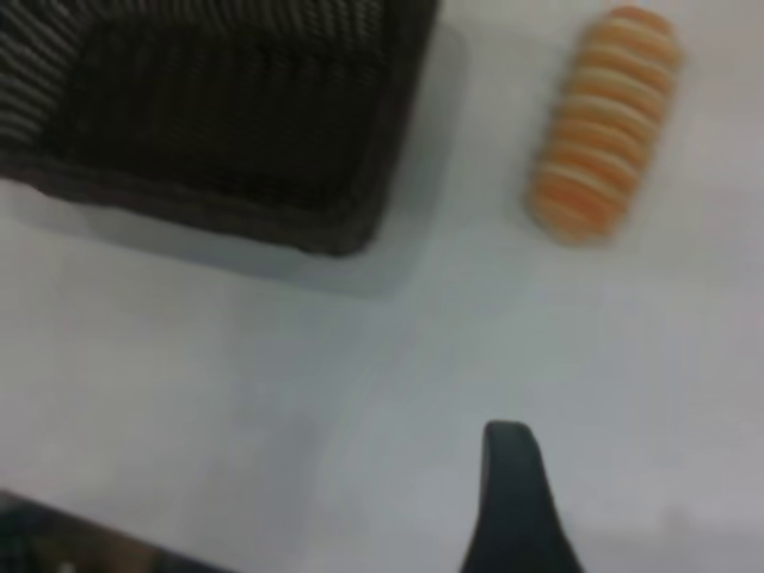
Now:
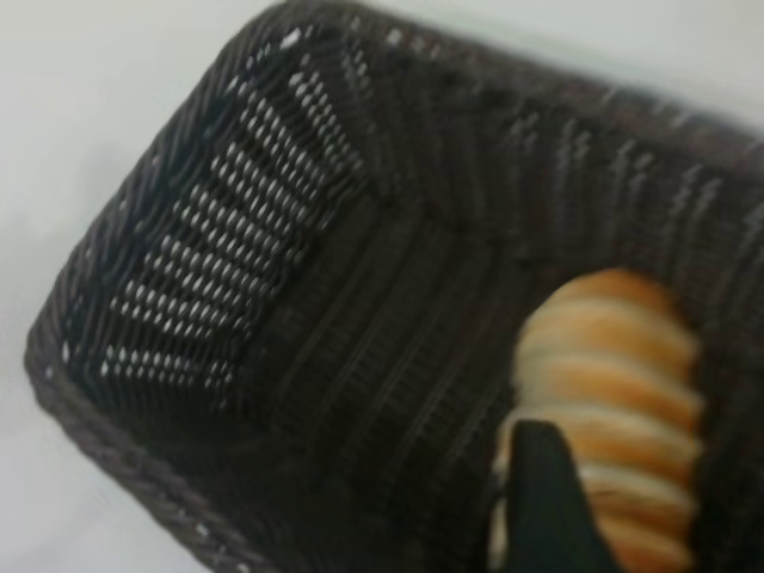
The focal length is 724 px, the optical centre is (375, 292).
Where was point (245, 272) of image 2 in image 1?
[58, 103]
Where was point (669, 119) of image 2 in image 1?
out of view
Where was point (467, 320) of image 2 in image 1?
[222, 99]
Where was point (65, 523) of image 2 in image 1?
out of view
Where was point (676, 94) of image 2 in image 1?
out of view
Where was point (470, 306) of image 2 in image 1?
[222, 91]
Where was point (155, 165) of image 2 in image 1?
out of view
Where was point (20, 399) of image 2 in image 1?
out of view
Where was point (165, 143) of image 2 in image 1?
out of view
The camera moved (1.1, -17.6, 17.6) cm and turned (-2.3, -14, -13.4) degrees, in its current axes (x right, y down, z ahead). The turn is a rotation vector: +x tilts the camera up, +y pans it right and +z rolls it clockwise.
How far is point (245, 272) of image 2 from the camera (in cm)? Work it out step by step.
Match in image 1: (58, 103)
Lens distortion: small
Without the rotation = (58, 103) rotated by (2.3, 14, 13.4) degrees = (299, 40)
Disparity in y = 40 - 272 = -232 px
Pixels from centre = 40 - 292 = -252 px
Depth = (focal length * move down - pixels from centre * move ahead) / disparity = (724 * (-17.6) - (-252) * 17.6) / (-232) = (-12742.4 - (-4435.2)) / (-232) = -8307.2 / (-232) = 35.8 cm
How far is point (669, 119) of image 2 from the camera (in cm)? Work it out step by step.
Match in image 1: out of view, so can't triangulate
Estimated depth ≈ 23.8 cm
